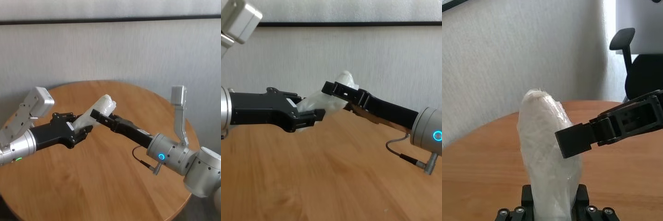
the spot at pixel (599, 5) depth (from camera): 117.3 centimeters
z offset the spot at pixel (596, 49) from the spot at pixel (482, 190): 80.8 centimeters
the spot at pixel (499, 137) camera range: 49.8 centimeters
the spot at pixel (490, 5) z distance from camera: 60.2 centimeters
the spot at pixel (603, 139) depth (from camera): 15.1 centimeters
